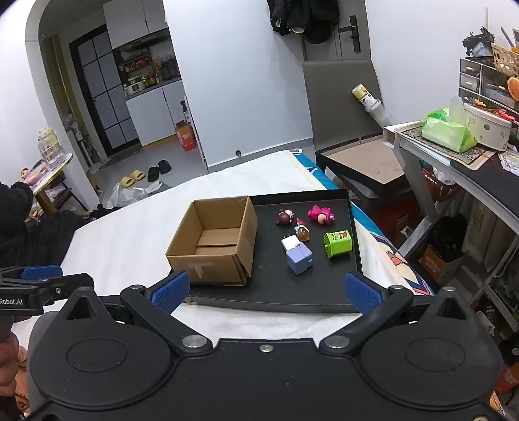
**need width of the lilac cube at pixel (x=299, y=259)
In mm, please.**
57 mm

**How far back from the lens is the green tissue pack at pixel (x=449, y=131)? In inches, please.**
13.3 in

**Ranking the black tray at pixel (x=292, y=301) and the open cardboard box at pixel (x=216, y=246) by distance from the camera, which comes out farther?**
the open cardboard box

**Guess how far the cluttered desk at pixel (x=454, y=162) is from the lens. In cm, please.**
32.7 cm

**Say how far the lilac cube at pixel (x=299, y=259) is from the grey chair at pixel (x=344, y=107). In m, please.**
0.808 m

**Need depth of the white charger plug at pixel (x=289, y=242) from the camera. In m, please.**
0.548 m

